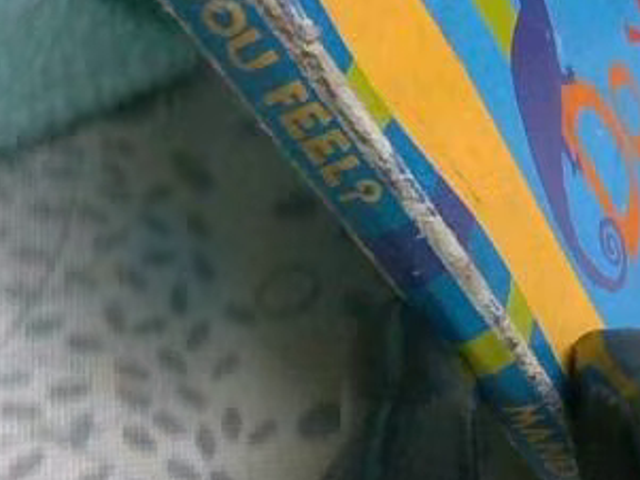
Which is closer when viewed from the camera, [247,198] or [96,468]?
[96,468]

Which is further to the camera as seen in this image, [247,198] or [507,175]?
[247,198]

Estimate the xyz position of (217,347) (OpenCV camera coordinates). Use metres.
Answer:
(-0.013, 0.015, 0.119)

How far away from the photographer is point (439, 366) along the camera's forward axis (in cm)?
8.2

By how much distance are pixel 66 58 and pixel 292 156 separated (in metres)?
0.060

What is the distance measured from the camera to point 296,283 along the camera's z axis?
12.8cm

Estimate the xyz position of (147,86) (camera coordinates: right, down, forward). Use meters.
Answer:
(-0.024, -0.022, 0.132)

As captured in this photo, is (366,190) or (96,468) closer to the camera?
(366,190)

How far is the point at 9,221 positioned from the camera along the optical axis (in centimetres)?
11.5

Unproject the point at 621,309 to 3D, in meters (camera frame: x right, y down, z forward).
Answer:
(0.042, 0.010, 0.115)

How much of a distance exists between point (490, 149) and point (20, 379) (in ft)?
0.203

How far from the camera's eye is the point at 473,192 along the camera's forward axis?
88mm

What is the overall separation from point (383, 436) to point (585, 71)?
0.077 meters

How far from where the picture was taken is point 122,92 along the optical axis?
0.130m

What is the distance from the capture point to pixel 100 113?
0.127 m

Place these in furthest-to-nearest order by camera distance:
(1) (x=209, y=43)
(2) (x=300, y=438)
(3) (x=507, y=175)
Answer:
(2) (x=300, y=438) → (3) (x=507, y=175) → (1) (x=209, y=43)

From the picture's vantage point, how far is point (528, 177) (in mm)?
102

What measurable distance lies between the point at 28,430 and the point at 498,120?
67 millimetres

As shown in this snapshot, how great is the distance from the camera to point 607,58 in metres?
0.136

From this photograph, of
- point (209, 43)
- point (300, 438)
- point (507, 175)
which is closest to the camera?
point (209, 43)

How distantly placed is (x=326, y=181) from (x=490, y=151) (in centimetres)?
2.4

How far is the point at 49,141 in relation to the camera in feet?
0.398

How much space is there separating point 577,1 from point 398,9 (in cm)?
5.7
